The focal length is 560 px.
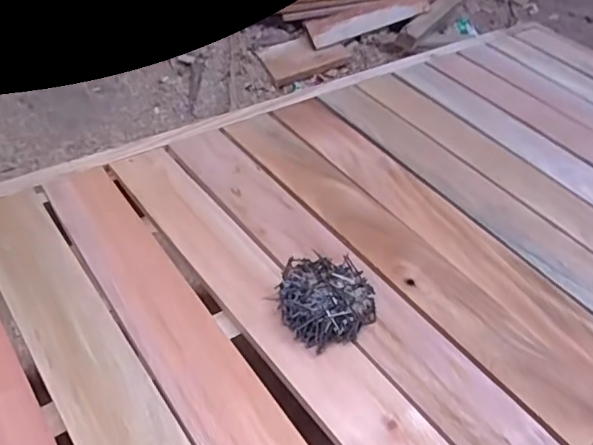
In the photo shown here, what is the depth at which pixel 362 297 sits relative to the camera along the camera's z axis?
50.2 centimetres

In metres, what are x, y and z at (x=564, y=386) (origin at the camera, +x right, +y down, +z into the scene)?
(0.235, 0.144, 0.488)

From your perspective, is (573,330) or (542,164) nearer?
(573,330)

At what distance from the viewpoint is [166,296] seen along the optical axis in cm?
51.6

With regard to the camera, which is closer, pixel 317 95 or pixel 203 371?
pixel 203 371

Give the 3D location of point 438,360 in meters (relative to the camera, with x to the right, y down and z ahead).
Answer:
(0.126, 0.123, 0.496)

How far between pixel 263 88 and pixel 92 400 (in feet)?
3.70

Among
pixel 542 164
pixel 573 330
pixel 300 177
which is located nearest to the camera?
pixel 573 330

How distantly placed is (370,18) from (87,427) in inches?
56.95

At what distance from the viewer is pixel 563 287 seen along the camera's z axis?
22.89 inches

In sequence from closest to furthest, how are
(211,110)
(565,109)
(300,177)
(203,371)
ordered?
(203,371) → (300,177) → (565,109) → (211,110)

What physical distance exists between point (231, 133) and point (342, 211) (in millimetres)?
191

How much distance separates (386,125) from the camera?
2.532ft

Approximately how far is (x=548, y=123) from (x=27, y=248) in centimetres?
72.0

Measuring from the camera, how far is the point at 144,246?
1.832 feet

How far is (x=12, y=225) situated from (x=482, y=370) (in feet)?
1.55

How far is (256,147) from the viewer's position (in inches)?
27.43

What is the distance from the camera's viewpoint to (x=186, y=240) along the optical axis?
0.57 m

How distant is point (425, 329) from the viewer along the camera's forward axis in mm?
519

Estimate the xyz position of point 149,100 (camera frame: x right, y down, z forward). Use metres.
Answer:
(-0.366, -0.302, 1.383)

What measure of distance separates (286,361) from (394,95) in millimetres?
487

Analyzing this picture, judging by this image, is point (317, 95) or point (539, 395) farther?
point (317, 95)

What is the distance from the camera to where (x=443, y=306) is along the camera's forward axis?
539 millimetres
